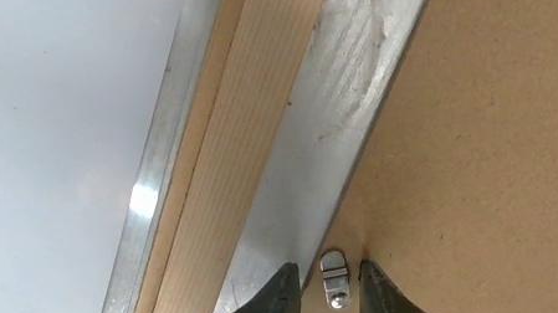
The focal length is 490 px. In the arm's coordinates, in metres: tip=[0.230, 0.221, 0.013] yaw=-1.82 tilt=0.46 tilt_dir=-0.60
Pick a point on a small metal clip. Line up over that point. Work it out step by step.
Small metal clip: at (333, 261)
Where the gripper would land: (328, 271)
Gap right in the picture ≈ 0.002 m
Gap up in the picture ≈ 0.004 m
Picture right, in the arm's axes = (cos(yaw), sin(yaw)) = (cos(-1.82), sin(-1.82)) = (-0.247, -0.969)
Picture up, in the arm's axes = (-sin(yaw), cos(yaw)) = (0.969, -0.247)
Move = gap right × picture right + gap up × picture up = 0.002 × (-0.247, -0.969) + 0.004 × (0.969, -0.247) = (0.003, -0.003) m
Target = tip + move = (0.230, 0.221) + (0.003, -0.003) = (0.233, 0.218) m
Length of the move = √(0.003² + (-0.003)²) = 0.004 m
Lined up before the move (within 0.02 m)? 0.004 < 0.02, so yes
